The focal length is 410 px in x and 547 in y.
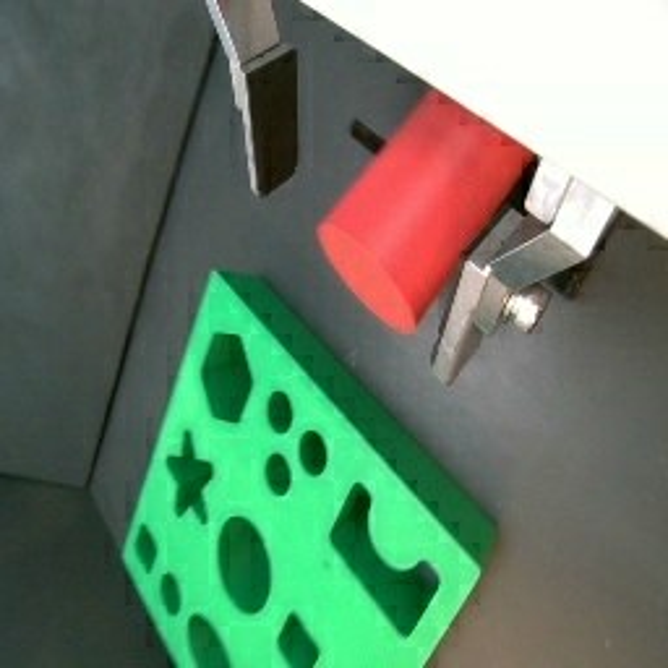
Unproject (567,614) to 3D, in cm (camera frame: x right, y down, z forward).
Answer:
(13.6, 11.7, 22.7)

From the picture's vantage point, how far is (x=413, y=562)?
224mm

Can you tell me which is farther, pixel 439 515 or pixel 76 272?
pixel 76 272

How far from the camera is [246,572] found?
321 millimetres

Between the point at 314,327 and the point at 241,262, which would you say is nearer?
the point at 314,327

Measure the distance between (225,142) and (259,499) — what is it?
233 millimetres

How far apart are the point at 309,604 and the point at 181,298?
0.805 ft

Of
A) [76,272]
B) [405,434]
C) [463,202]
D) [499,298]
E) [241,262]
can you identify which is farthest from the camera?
[76,272]

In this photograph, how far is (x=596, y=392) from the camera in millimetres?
219

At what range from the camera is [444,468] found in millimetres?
263

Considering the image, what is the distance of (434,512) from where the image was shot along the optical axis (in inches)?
8.72

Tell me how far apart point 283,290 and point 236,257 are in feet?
0.187

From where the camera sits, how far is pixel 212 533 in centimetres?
30.8

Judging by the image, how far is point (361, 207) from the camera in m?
0.165

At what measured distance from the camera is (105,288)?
1.363 feet

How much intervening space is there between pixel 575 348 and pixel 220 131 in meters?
0.308

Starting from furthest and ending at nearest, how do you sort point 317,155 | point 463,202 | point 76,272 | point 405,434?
1. point 76,272
2. point 317,155
3. point 405,434
4. point 463,202

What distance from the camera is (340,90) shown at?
0.984ft

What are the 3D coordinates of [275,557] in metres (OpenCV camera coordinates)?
(-0.034, 0.112, 0.276)

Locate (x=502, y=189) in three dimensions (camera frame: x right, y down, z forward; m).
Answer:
(0.076, -0.048, 0.175)

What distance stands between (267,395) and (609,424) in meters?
0.200

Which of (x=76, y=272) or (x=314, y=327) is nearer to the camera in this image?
(x=314, y=327)

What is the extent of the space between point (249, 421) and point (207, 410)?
0.139 ft
